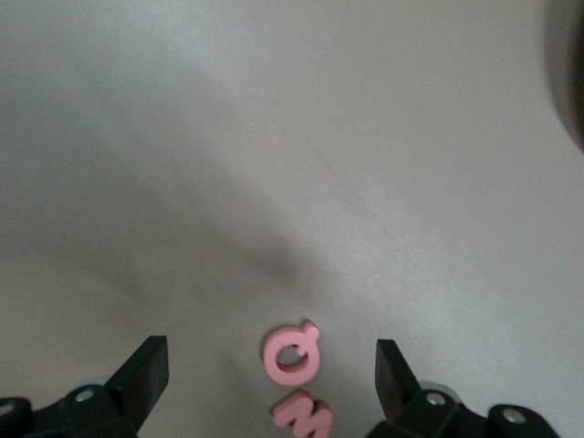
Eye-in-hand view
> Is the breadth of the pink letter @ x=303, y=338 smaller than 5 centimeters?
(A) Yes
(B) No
(A) Yes
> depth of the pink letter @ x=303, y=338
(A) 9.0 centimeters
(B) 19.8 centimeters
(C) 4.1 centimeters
(B) 19.8 centimeters
